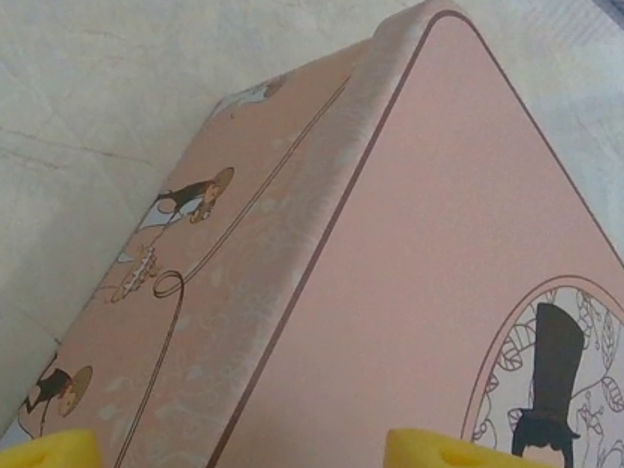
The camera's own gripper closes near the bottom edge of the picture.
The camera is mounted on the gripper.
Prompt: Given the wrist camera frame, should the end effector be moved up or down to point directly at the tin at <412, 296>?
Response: up

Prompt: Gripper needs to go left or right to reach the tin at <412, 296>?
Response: right

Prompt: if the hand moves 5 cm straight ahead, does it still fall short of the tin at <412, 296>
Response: No.

